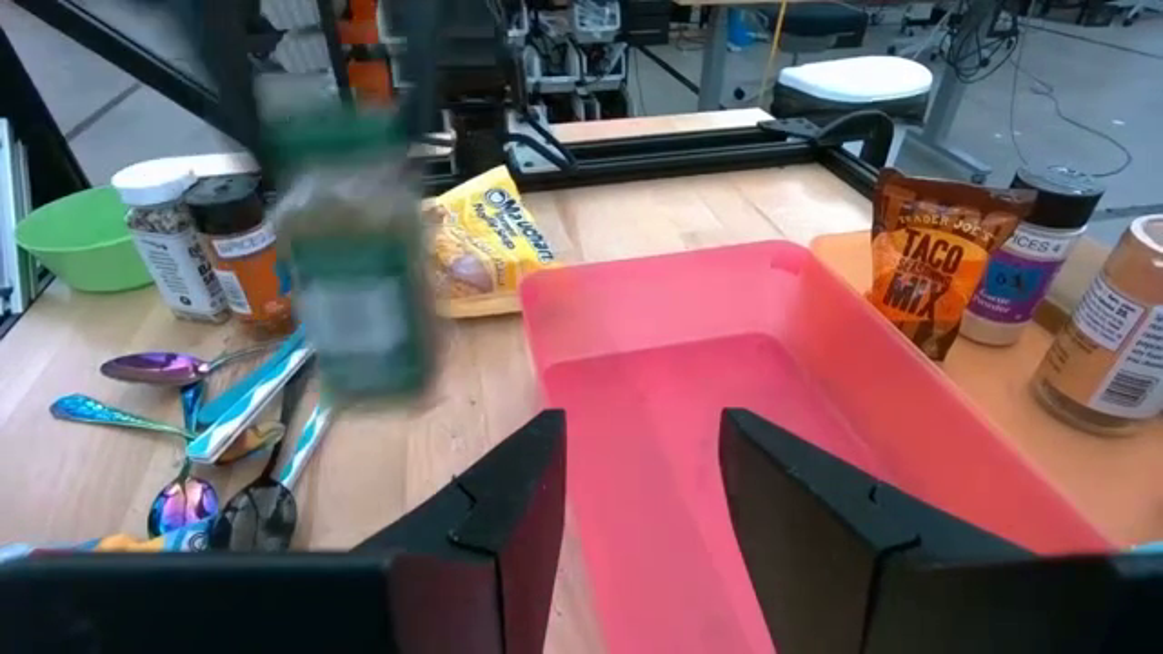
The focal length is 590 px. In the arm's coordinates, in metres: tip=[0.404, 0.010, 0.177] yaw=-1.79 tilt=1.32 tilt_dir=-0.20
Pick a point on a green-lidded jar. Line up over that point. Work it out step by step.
Green-lidded jar: at (337, 153)
Where the gripper would land: below the image
Gap right in the image: about -0.084 m
Gap up in the image: about 0.092 m
Image right, in the arm's axes = (cos(yaw), sin(yaw)) = (cos(-1.79), sin(-1.79)) = (-0.217, -0.976)
Image up, in the arm's axes = (-sin(yaw), cos(yaw)) = (0.976, -0.217)
Move = gap right * image right + gap up * image up = -0.084 * (-0.217, -0.976) + 0.092 * (0.976, -0.217) = (0.108, 0.062) m
Target = tip + move = (0.404, 0.010) + (0.108, 0.062) = (0.512, 0.072) m
Distance to move = sqrt(0.108^2 + 0.062^2) = 0.125 m
Lined up to begin with (within 0.02 m)? 0.125 >= 0.02, so no
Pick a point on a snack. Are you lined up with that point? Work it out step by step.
Snack: at (486, 242)
Where the gripper would land: below the image
Gap right in the image: about -0.086 m
Gap up in the image: about 0.296 m
Image right, in the arm's axes = (cos(yaw), sin(yaw)) = (cos(-1.79), sin(-1.79)) = (-0.217, -0.976)
Image up, in the arm's axes = (-sin(yaw), cos(yaw)) = (0.976, -0.217)
Move = gap right * image right + gap up * image up = -0.086 * (-0.217, -0.976) + 0.296 * (0.976, -0.217) = (0.308, 0.020) m
Target = tip + move = (0.404, 0.010) + (0.308, 0.020) = (0.712, 0.030) m
Distance to move = sqrt(0.308^2 + 0.020^2) = 0.309 m
Lined up (within 0.02 m)? 0.309 >= 0.02, so no
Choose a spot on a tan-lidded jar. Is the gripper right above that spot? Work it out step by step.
Tan-lidded jar: at (1100, 371)
Where the gripper would land: below the image
Gap right in the image: about 0.261 m
Gap up in the image: about 0.169 m
Image right, in the arm's axes = (cos(yaw), sin(yaw)) = (cos(-1.79), sin(-1.79)) = (-0.217, -0.976)
Image up, in the arm's axes = (-sin(yaw), cos(yaw)) = (0.976, -0.217)
Move = gap right * image right + gap up * image up = 0.261 * (-0.217, -0.976) + 0.169 * (0.976, -0.217) = (0.108, -0.291) m
Target = tip + move = (0.404, 0.010) + (0.108, -0.291) = (0.512, -0.281) m
Distance to move = sqrt(0.108^2 + (-0.291)^2) = 0.310 m
Lined up (within 0.02 m)? 0.310 >= 0.02, so no
